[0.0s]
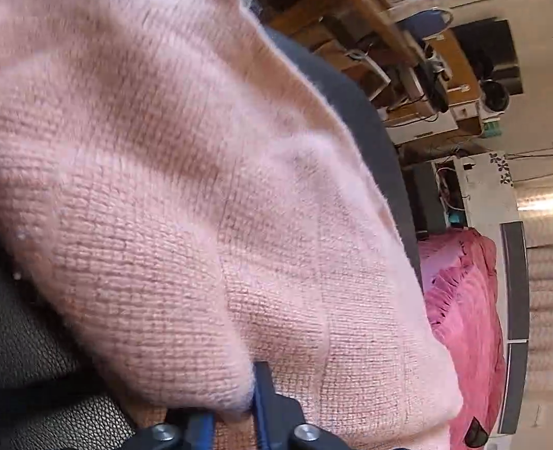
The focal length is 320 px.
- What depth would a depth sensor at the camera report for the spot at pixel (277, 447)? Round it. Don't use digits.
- seven centimetres
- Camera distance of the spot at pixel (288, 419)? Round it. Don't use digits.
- eight centimetres
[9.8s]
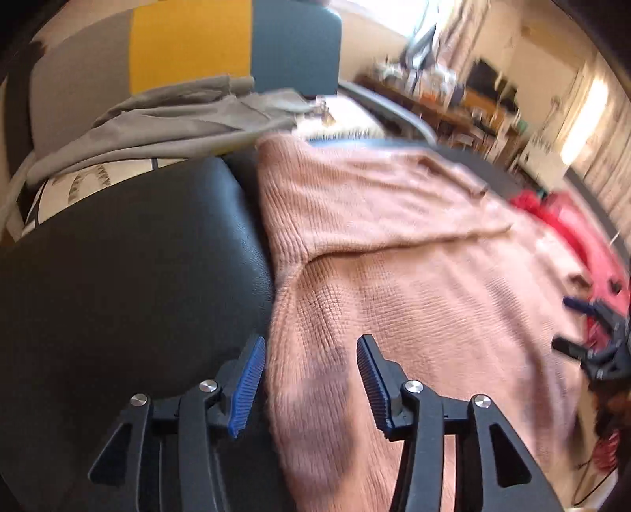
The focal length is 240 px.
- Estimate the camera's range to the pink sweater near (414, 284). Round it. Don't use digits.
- eighteen centimetres
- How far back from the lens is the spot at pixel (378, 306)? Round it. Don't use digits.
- sixteen centimetres
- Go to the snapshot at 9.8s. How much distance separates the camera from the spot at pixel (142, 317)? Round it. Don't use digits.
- fourteen centimetres
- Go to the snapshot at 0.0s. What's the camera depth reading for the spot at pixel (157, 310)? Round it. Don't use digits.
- eight centimetres
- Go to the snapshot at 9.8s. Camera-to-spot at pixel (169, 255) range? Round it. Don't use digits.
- seventeen centimetres
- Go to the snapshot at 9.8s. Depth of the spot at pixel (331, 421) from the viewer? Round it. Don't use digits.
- eleven centimetres
